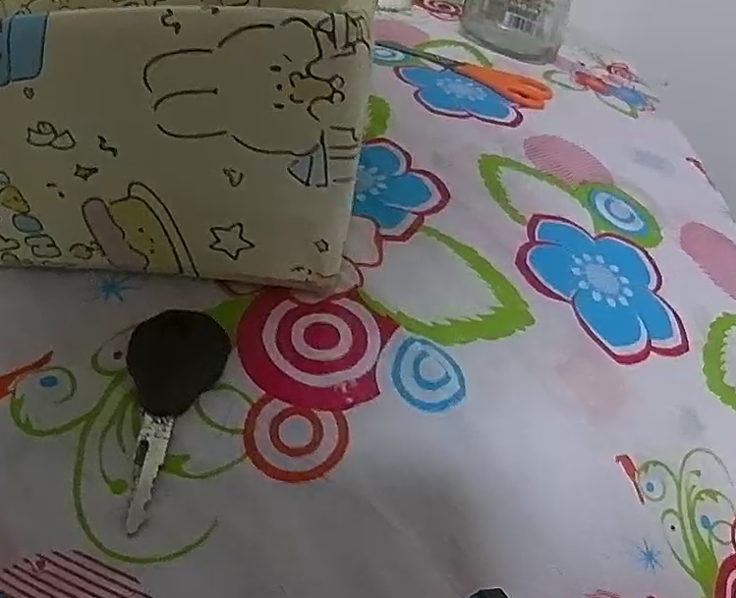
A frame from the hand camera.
distance from camera to point (x=293, y=403), in centimeters? A rough figure will do.
I'd say 18 centimeters.
Please compute the straight-line distance between point (x=96, y=59) and point (x=18, y=411). Use centimeters. A rough figure will do.
They're about 11 centimeters apart.
Give me the range from the camera to point (x=96, y=59). Use centimeters. A rough figure will do.
Somewhere near 14 centimeters.
whats closer to the camera point (x=527, y=467) or point (x=129, y=73)
Point (x=129, y=73) is the nearer one.
If I'm looking through this camera, how far away is point (x=190, y=531), in centimeters? A rough figure will do.
About 14 centimeters.
Which object lies further away from the lens, point (x=615, y=105) or point (x=18, y=411)?
Point (x=615, y=105), by depth.
Using depth, how far is point (x=527, y=467) from point (x=615, y=105), in centimeters? A rough figure will do.
Around 34 centimeters, point to point.
